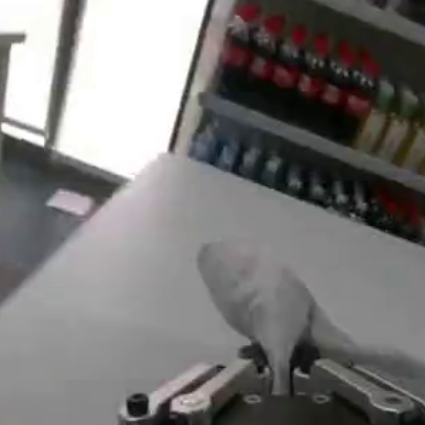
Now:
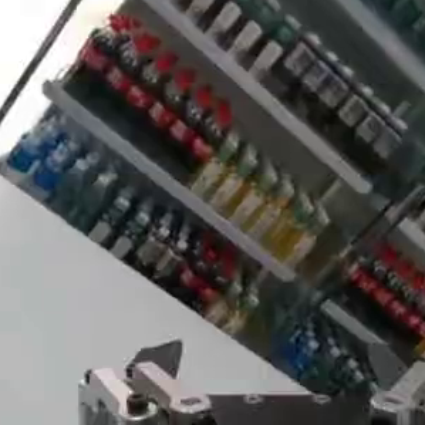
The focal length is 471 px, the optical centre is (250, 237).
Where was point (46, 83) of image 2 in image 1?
[199, 94]
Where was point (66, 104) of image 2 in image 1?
[219, 106]
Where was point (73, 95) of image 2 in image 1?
[224, 96]
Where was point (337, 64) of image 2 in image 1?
out of view
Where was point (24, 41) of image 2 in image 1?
[158, 68]
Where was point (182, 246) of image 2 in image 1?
[362, 207]
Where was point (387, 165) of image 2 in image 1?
out of view
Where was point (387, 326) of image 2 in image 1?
out of view
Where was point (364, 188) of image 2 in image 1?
out of view
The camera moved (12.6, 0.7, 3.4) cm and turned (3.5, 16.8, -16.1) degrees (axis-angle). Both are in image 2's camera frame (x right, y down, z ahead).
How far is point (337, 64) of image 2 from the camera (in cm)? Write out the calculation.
Same point in image 1: out of view, so can't triangulate
Depth by eye ≈ 132.7 cm
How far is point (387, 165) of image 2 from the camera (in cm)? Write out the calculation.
Same point in image 1: out of view, so can't triangulate
Depth by eye ≈ 143.3 cm
